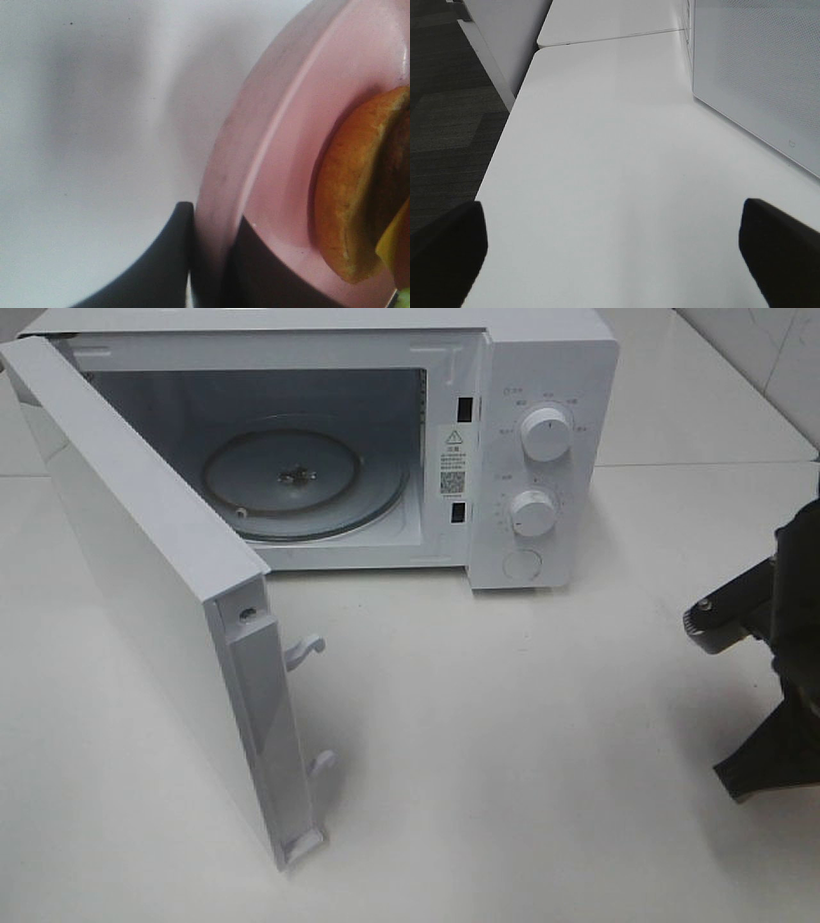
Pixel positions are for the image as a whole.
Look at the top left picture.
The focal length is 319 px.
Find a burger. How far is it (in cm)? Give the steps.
Position in the image: (349, 200)
Endpoints: (361, 104), (361, 280)
Size in the image = 280 - 104 = 176 px
Real size ≈ 8.3 cm
Distance = focal length × real size / size in the image = 319 × 8.3 / 176 = 15.0 cm
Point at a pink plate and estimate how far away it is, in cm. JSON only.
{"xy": [276, 148], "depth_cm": 13.1}
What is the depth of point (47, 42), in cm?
13.8
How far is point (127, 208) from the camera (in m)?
0.173
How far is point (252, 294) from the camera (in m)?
0.065
